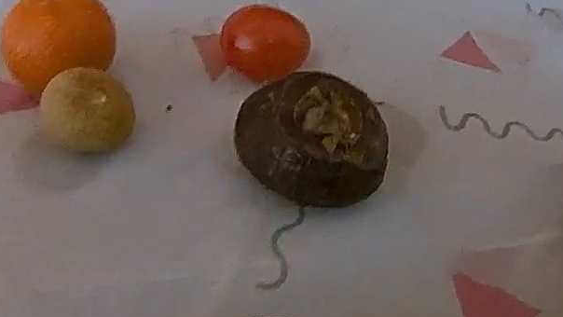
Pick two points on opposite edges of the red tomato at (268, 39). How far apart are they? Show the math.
Actual size ≈ 3.0 cm
Opposite edges: (221, 56), (306, 26)
Size in the image = √((306 - 221)² + (56 - 26)²) = 90 px
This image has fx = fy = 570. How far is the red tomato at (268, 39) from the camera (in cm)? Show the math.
Depth = focal length · actual size / size in the image = 570 · 3.0 / 90 = 19.0 cm
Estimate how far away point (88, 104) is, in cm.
15.1
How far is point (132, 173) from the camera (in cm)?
15.8
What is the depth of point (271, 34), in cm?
18.2
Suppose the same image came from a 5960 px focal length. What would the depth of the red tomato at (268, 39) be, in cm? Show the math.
Depth = focal length · actual size / size in the image = 5960 · 3.0 / 90 = 198.7 cm
